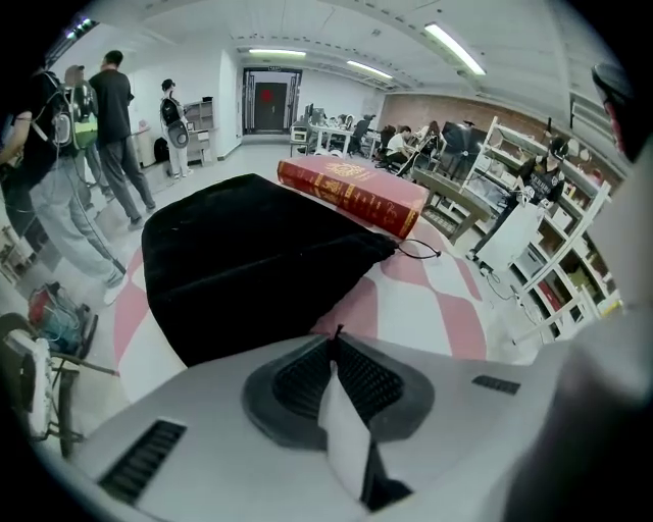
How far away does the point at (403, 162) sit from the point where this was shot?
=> Roughly 119.5 inches
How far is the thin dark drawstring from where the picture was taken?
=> Roughly 7.8 inches
